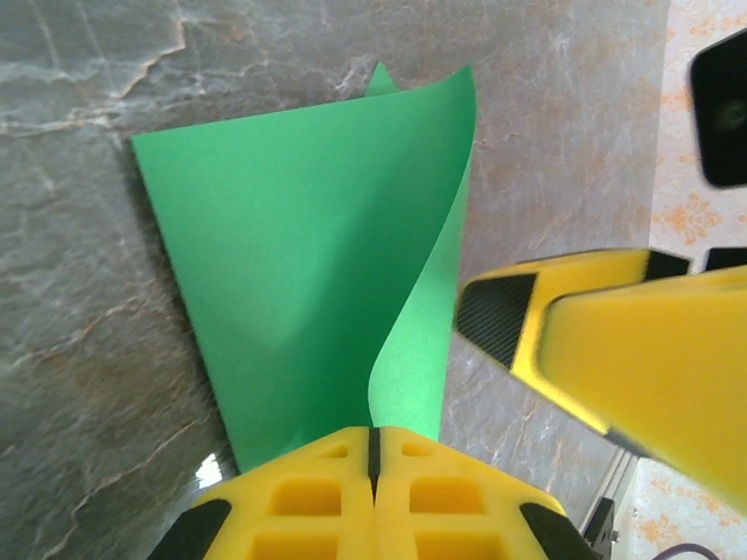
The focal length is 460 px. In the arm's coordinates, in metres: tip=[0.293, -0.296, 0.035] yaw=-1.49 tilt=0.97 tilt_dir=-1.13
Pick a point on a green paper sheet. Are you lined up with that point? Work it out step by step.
Green paper sheet: at (312, 221)
Where the gripper would land, going straight down: (311, 427)
Error right in the picture ≈ 0.005 m
Error up in the picture ≈ 0.047 m
Picture right, in the arm's axes = (cos(yaw), sin(yaw)) = (cos(-1.49), sin(-1.49)) = (0.081, -0.997)
Picture up, in the arm's axes = (-sin(yaw), cos(yaw)) = (0.997, 0.081)
Move = error right × picture right + error up × picture up = 0.005 × (0.081, -0.997) + 0.047 × (0.997, 0.081) = (0.047, -0.001) m
New position = tip + move = (0.293, -0.296) + (0.047, -0.001) = (0.340, -0.297) m
Length of the move = √(0.047² + (-0.001)²) = 0.047 m
Lined up (within 0.02 m)? 0.047 ≥ 0.02, so no
